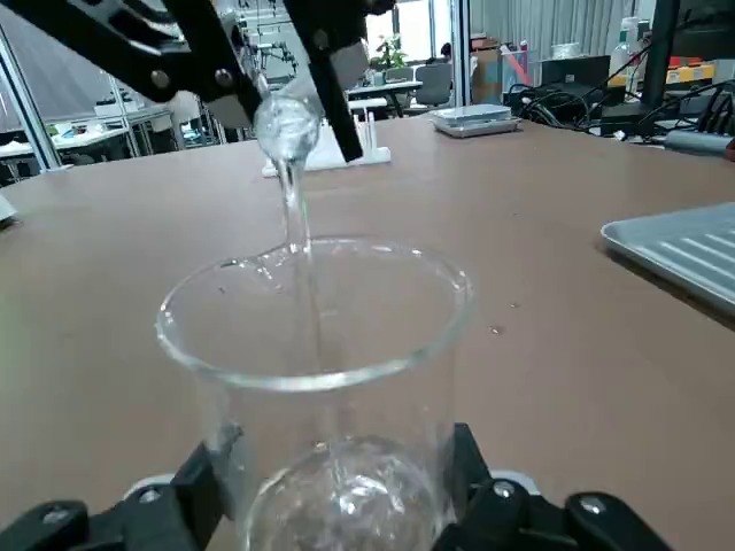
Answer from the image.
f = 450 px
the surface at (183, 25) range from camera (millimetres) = 150
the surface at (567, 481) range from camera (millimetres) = 167
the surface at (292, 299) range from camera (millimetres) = 180
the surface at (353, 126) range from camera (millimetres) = 190
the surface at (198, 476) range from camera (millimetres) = 112
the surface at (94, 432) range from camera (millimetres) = 223
